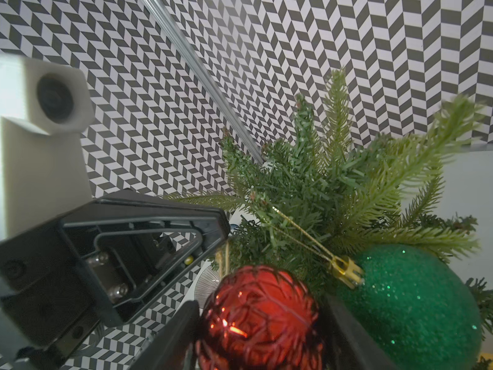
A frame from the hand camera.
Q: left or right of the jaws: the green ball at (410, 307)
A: Right
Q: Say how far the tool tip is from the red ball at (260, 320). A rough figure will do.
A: 3 cm
